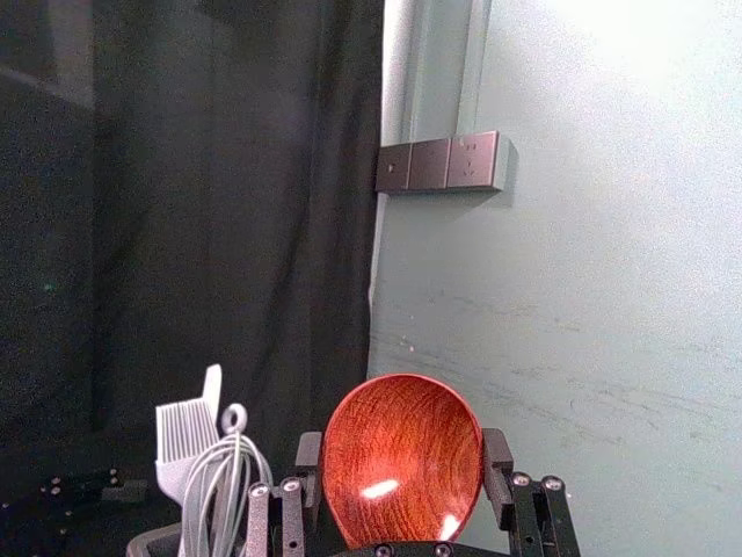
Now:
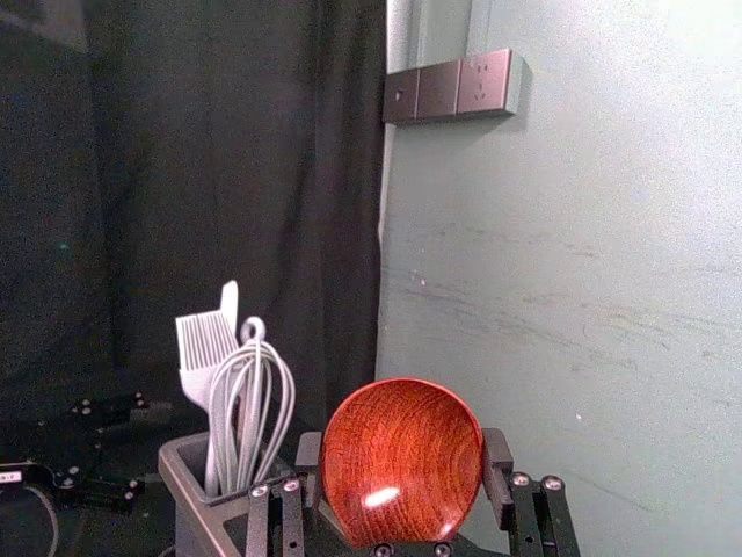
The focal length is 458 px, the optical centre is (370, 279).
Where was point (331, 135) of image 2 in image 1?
[324, 202]
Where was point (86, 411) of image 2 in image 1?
[55, 491]
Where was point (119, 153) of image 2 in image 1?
[116, 215]
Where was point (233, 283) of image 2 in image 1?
[217, 367]
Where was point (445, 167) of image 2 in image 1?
[435, 237]
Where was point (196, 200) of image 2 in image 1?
[188, 261]
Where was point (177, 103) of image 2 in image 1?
[177, 169]
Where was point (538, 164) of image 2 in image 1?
[525, 239]
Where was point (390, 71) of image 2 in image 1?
[383, 144]
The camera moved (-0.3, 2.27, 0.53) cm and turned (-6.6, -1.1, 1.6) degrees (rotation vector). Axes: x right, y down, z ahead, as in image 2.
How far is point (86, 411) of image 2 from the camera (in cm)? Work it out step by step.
Same point in image 1: (55, 491)
Lens distortion: small
Without the rotation = (55, 491) rotated by (6.6, 1.1, -1.6) degrees = (87, 436)
Parallax in y = 436 - 411 = 25 px
Pixels from centre = 436 - 279 = 157 px
Depth = (focal length * move down - pixels from centre * move ahead) / parallax = (458 * 2.27 - 157 * 0.53) / 25 = (1039.66 - 83.21) / 25 = 956.45 / 25 = 38.3 cm
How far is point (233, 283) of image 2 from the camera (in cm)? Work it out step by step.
Same point in image 1: (217, 367)
Lens distortion: small
Without the rotation = (217, 367) rotated by (6.6, 1.1, -1.6) degrees = (231, 317)
Parallax in y = 317 - 283 = 34 px
Pixels from centre = 317 - 279 = 38 px
Depth = (focal length * move down - pixels from centre * move ahead) / parallax = (458 * 2.27 - 38 * 0.53) / 34 = (1039.66 - 20.14) / 34 = 1019.52 / 34 = 30.0 cm
